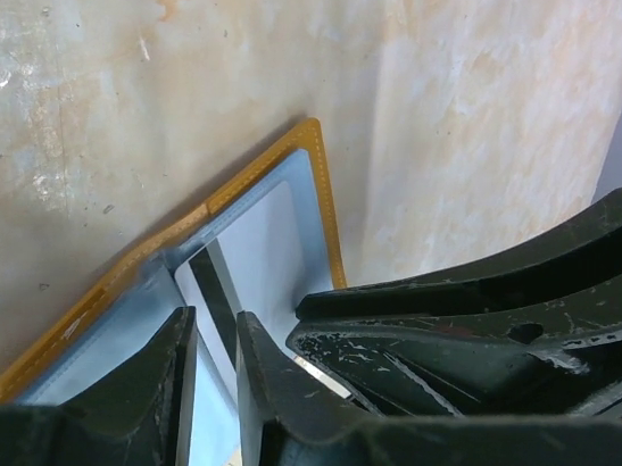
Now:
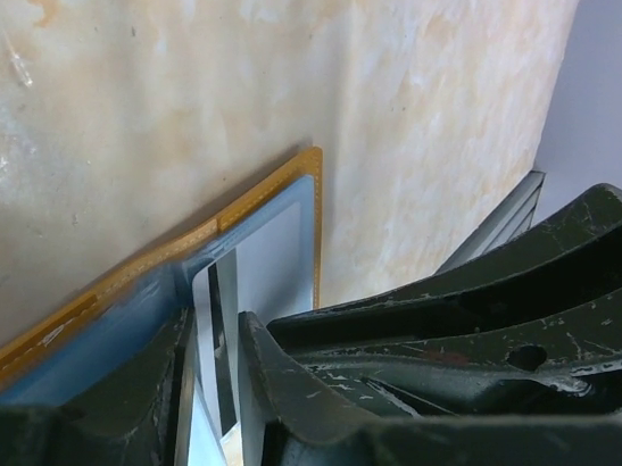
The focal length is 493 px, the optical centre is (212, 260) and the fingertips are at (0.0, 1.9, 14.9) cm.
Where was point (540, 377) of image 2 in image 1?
[536, 350]
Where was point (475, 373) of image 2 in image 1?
[478, 345]
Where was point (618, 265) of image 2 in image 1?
out of view
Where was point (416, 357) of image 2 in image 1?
[427, 329]
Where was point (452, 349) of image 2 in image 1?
[460, 324]
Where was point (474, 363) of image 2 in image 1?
[477, 335]
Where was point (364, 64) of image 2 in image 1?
[412, 87]
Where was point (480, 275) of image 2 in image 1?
[500, 266]
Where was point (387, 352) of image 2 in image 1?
[401, 325]
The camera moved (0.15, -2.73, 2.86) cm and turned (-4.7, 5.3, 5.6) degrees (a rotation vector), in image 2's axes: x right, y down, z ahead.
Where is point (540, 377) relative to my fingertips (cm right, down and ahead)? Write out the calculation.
Match in image 1: (536, 350)
Lens distortion: small
Corrected for the turn = (536, 350) rotated by (4.7, -5.3, -5.6) degrees = (477, 277)
Shift in y = 277 − 377 = -100 px
Pixels from centre = 277 − 260 = 17 px
Depth = (focal length × move down − pixels from centre × move ahead) ÷ shift = (493 × (-2.73) − 17 × 2.86) ÷ (-100) = (-1345.89 − 48.62) ÷ (-100) = -1394.51 ÷ (-100) = 13.9 cm
Right of the camera = (x − centre x) × depth ÷ focal length = (540 − 212) × 13.9 ÷ 493 = 9.2 cm
Down from the camera = (y − centre y) × depth ÷ focal length = (377 − 260) × 13.9 ÷ 493 = 3.3 cm
Offset = (right, down, depth) − fingertips = (9.2, 3.3, 13.9) − (0.0, 1.9, 14.9) = (9.2, 1.4, -1.0) cm
Between the fingers? no
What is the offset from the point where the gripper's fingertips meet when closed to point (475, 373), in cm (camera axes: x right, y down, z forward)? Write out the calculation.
Match in image 1: (478, 345)
Lens distortion: small
Corrected for the turn = (478, 345) rotated by (4.7, -5.3, -5.6) degrees = (425, 278)
Shift in y = 278 − 373 = -95 px
Pixels from centre = 278 − 260 = 18 px
Depth = (focal length × move down − pixels from centre × move ahead) ÷ shift = (493 × (-2.73) − 18 × 2.86) ÷ (-95) = (-1345.89 − 51.48) ÷ (-95) = -1397.37 ÷ (-95) = 14.7 cm
Right of the camera = (x − centre x) × depth ÷ focal length = (475 − 212) × 14.7 ÷ 493 = 7.8 cm
Down from the camera = (y − centre y) × depth ÷ focal length = (373 − 260) × 14.7 ÷ 493 = 3.4 cm
Offset = (right, down, depth) − fingertips = (7.8, 3.4, 14.7) − (0.0, 1.9, 14.9) = (7.8, 1.5, -0.2) cm
Between the fingers? no
